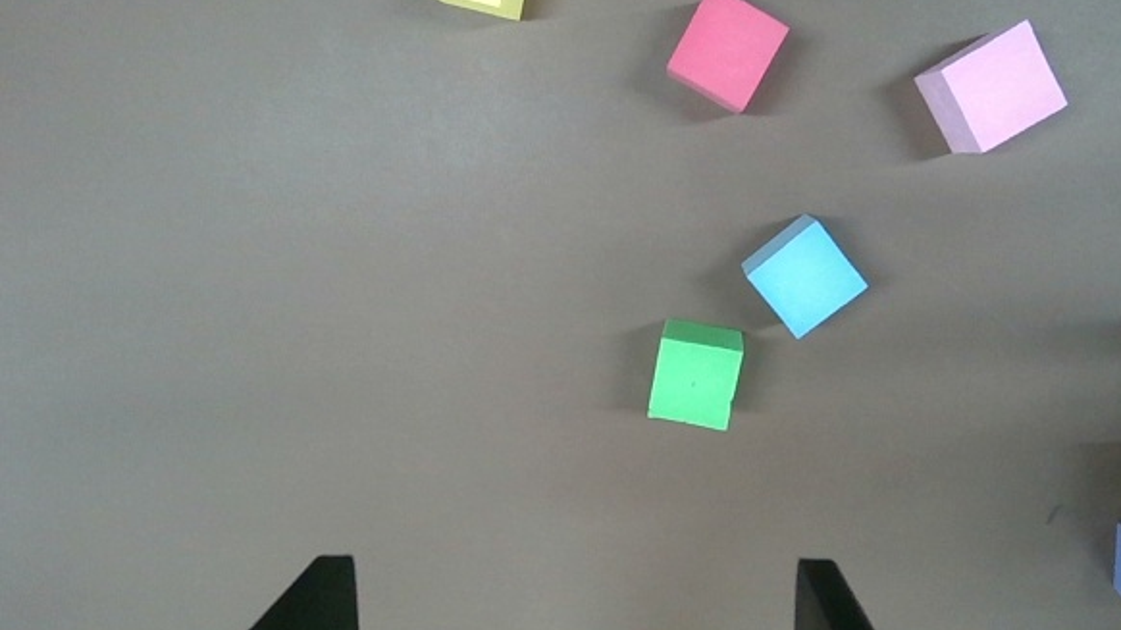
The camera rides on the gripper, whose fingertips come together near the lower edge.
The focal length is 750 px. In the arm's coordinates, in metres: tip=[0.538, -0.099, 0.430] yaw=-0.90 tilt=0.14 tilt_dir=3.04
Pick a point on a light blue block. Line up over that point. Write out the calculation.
Light blue block: pixel (802, 274)
Spot straight below the gripper: (664, 294)
Error right in the picture ≈ 0.098 m
Error up in the picture ≈ 0.023 m
Picture right, in the arm's axes = (cos(yaw), sin(yaw)) = (cos(-0.90), sin(-0.90)) = (0.622, -0.783)
Picture up, in the arm's axes = (-sin(yaw), cos(yaw)) = (0.783, 0.622)
Move = error right × picture right + error up × picture up = 0.098 × (0.622, -0.783) + 0.023 × (0.783, 0.622) = (0.079, -0.062) m
Goal = tip + move = (0.538, -0.099) + (0.079, -0.062) = (0.617, -0.161) m
Length of the move = √(0.079² + (-0.062)²) = 0.100 m
Lined up before moving (within 0.02 m)? 0.100 ≥ 0.02, so no
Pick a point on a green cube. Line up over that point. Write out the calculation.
Green cube: pixel (700, 355)
Spot straight below the gripper: (664, 294)
Error right in the picture ≈ 0.027 m
Error up in the picture ≈ -0.035 m
Picture right, in the arm's axes = (cos(yaw), sin(yaw)) = (cos(-0.90), sin(-0.90)) = (0.622, -0.783)
Picture up, in the arm's axes = (-sin(yaw), cos(yaw)) = (0.783, 0.622)
Move = error right × picture right + error up × picture up = 0.027 × (0.622, -0.783) + (-0.035) × (0.783, 0.622) = (-0.011, -0.043) m
Goal = tip + move = (0.538, -0.099) + (-0.011, -0.043) = (0.527, -0.142) m
Length of the move = √((-0.011)² + (-0.043)²) = 0.044 m
Lined up before moving (within 0.02 m)? 0.044 ≥ 0.02, so no
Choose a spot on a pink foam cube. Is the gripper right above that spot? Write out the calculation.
Pink foam cube: pixel (729, 43)
Spot straight below the gripper: (664, 294)
Error right in the picture ≈ 0.046 m
Error up in the picture ≈ 0.177 m
Picture right, in the arm's axes = (cos(yaw), sin(yaw)) = (cos(-0.90), sin(-0.90)) = (0.622, -0.783)
Picture up, in the arm's axes = (-sin(yaw), cos(yaw)) = (0.783, 0.622)
Move = error right × picture right + error up × picture up = 0.046 × (0.622, -0.783) + 0.177 × (0.783, 0.622) = (0.167, 0.074) m
Goal = tip + move = (0.538, -0.099) + (0.167, 0.074) = (0.705, -0.025) m
Length of the move = √(0.167² + 0.074²) = 0.183 m
Lined up (within 0.02 m)? 0.183 ≥ 0.02, so no
